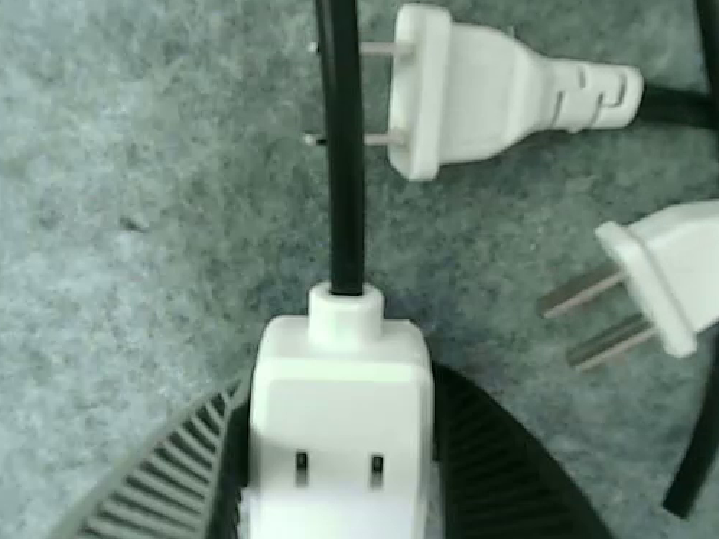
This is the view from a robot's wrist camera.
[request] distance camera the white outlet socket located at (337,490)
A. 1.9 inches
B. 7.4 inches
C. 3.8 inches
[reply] C
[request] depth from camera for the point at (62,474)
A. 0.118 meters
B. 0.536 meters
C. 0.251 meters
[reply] A
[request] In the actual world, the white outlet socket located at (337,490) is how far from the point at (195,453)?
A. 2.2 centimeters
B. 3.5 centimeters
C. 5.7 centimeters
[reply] A
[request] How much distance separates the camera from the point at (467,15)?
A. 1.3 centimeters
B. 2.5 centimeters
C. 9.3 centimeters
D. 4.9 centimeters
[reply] C
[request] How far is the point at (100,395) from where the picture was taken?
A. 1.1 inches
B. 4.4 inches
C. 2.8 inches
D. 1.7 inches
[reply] B
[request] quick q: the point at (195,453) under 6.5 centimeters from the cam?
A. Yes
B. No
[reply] B
